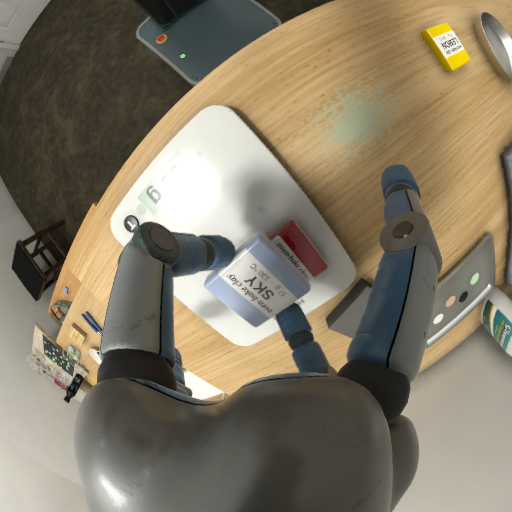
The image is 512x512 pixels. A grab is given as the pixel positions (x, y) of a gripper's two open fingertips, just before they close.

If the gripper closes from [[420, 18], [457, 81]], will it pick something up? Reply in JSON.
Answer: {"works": true}

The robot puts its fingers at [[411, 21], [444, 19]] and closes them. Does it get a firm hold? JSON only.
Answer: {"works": false, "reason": "slips"}

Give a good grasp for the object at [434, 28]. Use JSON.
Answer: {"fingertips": [[432, 18], [457, 78]]}

